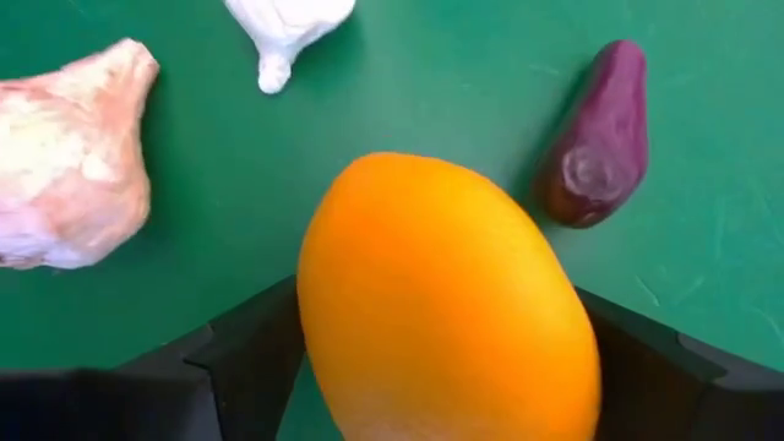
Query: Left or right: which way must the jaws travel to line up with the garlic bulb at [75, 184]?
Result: left
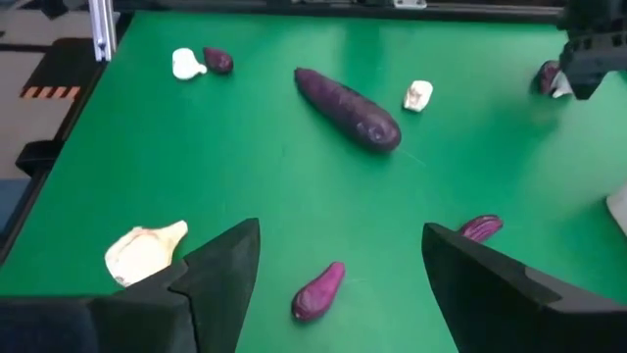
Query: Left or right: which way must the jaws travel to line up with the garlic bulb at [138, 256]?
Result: left
